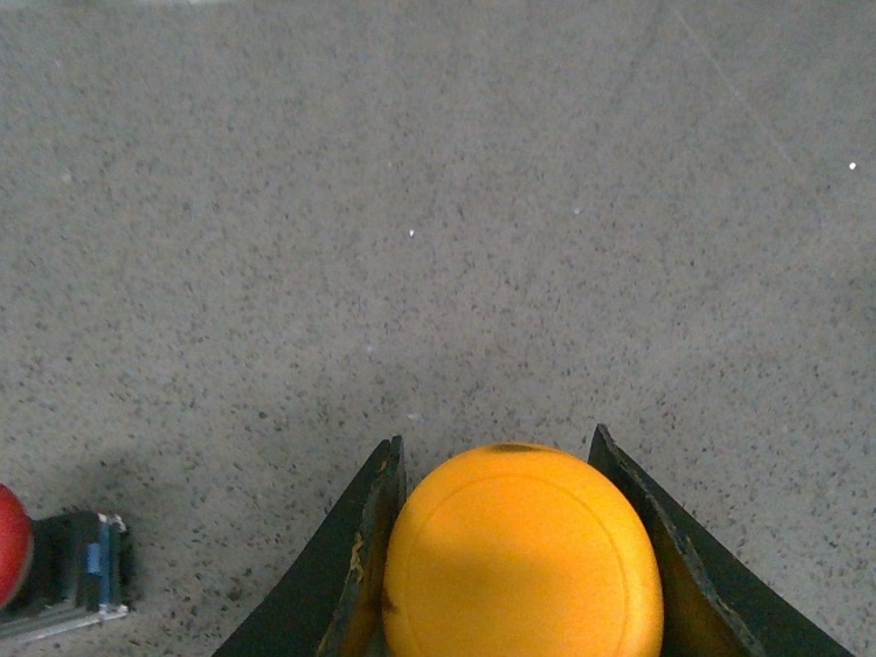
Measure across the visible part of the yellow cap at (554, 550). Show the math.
Real size: about 3.6 cm
Edges: (389, 550), (652, 550)
Size in pixels = 652 - 389 = 263 px
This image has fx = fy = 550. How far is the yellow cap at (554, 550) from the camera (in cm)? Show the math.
Distance from the camera = focal length * real size / size in pixels = 550 * 3.6 / 263 = 7.5 cm
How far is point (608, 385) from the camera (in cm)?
24.4
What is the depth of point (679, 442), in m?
0.235
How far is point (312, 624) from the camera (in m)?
0.060
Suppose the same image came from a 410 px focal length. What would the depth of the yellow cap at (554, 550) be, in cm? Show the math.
Distance from the camera = focal length * real size / size in pixels = 410 * 3.6 / 263 = 5.6 cm
